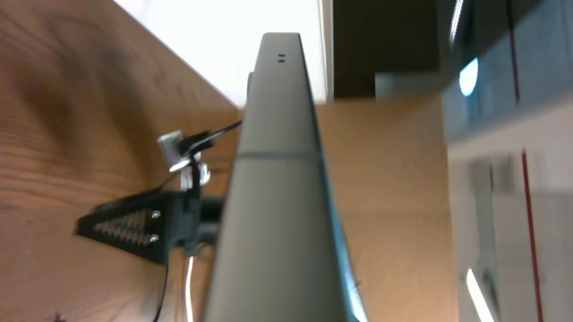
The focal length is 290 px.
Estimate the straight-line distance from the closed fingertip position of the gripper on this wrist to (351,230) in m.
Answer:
1.001

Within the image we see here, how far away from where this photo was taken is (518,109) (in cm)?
261.6

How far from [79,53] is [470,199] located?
12.058 ft

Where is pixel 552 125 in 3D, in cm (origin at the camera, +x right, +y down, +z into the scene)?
(222.8, -30.5, 243.2)

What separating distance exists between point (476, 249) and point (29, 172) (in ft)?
12.250

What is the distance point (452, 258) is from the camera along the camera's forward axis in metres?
0.984

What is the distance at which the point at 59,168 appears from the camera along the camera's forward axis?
1.307ft

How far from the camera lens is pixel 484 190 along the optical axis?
10.003 feet

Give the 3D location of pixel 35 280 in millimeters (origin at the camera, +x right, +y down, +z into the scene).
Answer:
(-319, 149, 362)

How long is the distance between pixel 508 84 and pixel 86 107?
336.1 cm

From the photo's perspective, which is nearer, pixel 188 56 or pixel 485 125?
pixel 188 56

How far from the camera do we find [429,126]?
1031 mm

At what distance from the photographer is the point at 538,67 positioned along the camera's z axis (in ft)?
8.080

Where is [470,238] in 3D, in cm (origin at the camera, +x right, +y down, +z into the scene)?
(198.2, 83.9, 315.3)

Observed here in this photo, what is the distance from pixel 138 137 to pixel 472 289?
3554mm

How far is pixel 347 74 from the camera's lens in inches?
44.12

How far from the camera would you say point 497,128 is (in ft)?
9.258

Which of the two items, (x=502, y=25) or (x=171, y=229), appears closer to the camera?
(x=171, y=229)

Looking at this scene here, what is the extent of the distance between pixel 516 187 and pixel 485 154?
18.23 inches

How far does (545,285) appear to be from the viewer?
2706 mm

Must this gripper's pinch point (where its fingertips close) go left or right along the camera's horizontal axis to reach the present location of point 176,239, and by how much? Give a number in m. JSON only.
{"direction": "left", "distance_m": 0.104}

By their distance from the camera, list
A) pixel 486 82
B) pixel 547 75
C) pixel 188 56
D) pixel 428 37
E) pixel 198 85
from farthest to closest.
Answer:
pixel 486 82 > pixel 547 75 > pixel 428 37 > pixel 198 85 > pixel 188 56

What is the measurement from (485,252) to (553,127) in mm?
1357

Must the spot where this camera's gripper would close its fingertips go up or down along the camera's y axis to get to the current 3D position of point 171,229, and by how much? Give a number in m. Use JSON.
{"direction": "down", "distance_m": 0.027}

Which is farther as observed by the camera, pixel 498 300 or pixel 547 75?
pixel 498 300

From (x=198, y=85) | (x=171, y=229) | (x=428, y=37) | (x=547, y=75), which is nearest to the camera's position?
(x=171, y=229)

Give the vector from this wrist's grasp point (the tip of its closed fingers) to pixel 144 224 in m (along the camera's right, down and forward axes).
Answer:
(-0.127, 0.022, 0.160)
